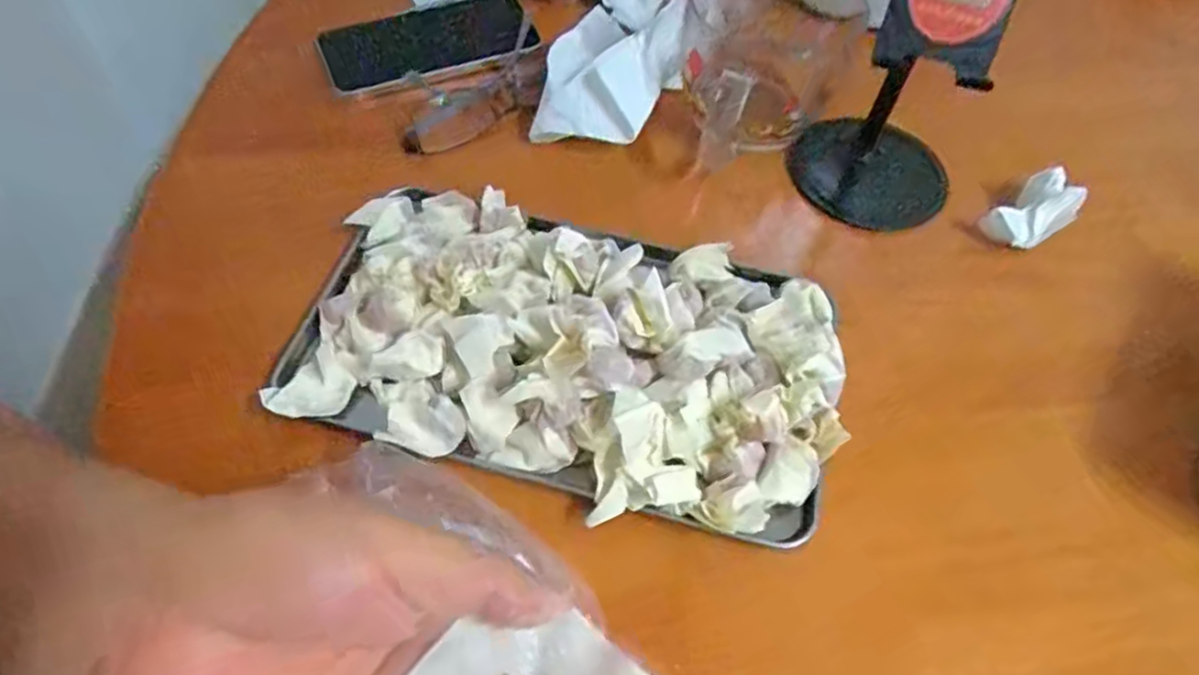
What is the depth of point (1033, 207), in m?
0.394
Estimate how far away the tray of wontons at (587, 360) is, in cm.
34.7
